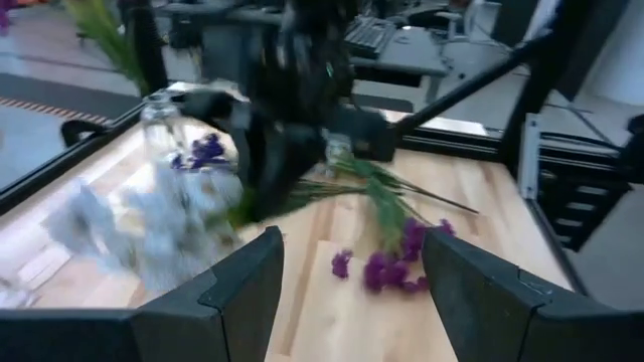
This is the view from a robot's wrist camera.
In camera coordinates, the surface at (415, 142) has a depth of 64.2 cm.
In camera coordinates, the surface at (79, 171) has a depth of 50.0 cm.
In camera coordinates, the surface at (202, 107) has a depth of 28.6 cm.
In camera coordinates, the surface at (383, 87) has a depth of 95.2 cm.
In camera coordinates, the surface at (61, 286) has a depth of 34.1 cm.
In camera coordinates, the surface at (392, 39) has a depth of 113.4 cm.
